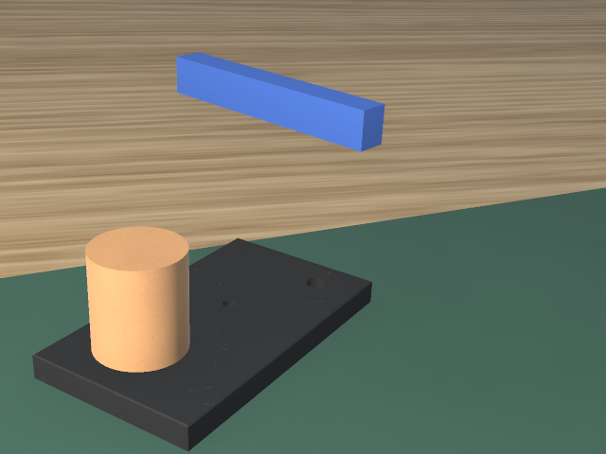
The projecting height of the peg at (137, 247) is 3.6 cm.
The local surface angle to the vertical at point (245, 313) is 90 deg.
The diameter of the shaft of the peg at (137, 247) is 3.2 cm.
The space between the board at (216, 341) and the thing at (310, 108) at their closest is 15.3 cm.
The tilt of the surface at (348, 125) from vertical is 0 deg.
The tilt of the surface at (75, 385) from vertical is 0 deg.
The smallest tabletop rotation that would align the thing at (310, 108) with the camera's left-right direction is 41 deg.
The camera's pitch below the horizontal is 25 deg.
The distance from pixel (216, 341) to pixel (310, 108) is 25.0 cm.
